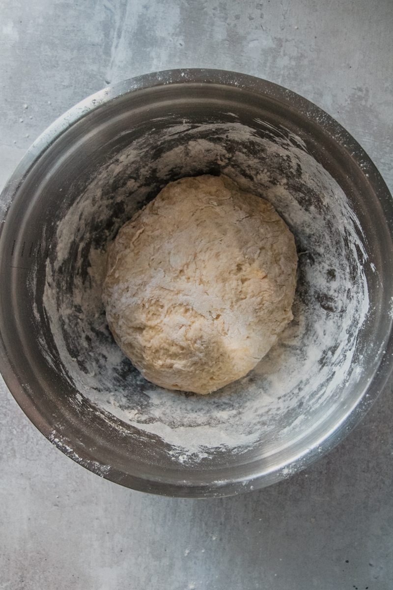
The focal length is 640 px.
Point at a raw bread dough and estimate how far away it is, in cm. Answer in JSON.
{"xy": [200, 283], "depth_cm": 43.3}
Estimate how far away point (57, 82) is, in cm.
47.1
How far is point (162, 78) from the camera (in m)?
0.362
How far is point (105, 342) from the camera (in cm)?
45.8
